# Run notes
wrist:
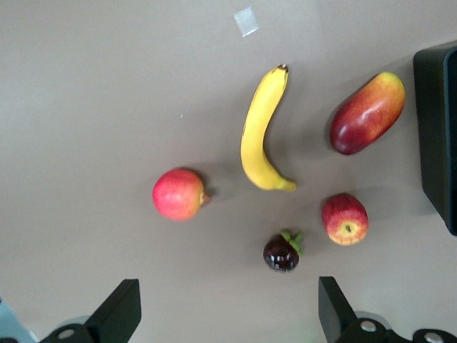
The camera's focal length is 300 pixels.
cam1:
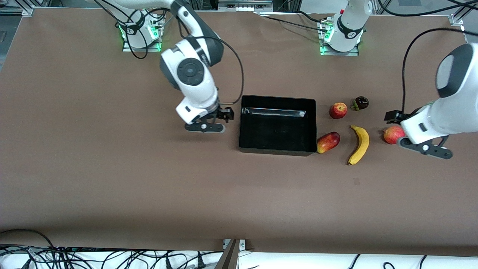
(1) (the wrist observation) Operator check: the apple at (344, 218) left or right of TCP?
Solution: right
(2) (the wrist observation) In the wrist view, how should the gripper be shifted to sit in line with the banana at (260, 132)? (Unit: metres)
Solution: right: 0.024 / up: 0.091
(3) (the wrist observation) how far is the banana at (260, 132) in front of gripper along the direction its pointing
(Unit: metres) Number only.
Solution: 0.270
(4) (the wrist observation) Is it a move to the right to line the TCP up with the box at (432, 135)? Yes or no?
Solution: yes
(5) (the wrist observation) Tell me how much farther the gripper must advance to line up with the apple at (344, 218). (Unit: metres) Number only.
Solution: 0.274
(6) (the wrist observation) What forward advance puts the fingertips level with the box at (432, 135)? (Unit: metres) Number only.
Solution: 0.231
